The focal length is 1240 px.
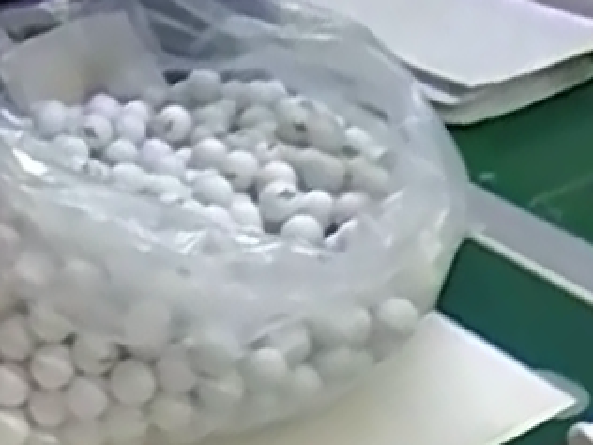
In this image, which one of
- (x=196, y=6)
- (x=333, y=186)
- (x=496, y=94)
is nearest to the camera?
(x=333, y=186)

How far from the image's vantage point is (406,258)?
422 millimetres

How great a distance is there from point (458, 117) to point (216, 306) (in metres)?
0.356

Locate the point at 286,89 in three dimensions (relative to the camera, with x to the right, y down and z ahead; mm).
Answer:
(-5, -63, 591)

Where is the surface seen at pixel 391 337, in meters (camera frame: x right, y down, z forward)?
(0.035, 0.043, 0.468)

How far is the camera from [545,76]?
0.788 m

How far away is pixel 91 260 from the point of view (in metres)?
0.435

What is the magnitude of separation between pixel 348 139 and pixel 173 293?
0.459ft

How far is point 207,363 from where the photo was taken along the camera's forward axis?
1.407ft

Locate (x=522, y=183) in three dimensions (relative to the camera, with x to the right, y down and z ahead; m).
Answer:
(0.127, -0.022, 0.726)

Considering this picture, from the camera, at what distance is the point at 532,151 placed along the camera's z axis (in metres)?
0.755

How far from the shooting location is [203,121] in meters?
0.557

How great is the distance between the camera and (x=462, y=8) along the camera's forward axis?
85.9 centimetres

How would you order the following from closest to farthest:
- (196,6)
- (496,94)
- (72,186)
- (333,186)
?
(72,186) → (333,186) → (196,6) → (496,94)

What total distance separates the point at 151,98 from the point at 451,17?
30.8cm

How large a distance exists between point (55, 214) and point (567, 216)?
32.0 centimetres

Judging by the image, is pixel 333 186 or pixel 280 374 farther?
pixel 333 186

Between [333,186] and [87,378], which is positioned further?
[333,186]

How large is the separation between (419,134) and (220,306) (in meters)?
0.094

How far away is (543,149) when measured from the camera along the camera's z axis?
75.9 centimetres

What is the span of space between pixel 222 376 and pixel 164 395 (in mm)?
25

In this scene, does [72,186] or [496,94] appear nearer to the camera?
[72,186]

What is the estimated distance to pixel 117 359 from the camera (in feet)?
1.436
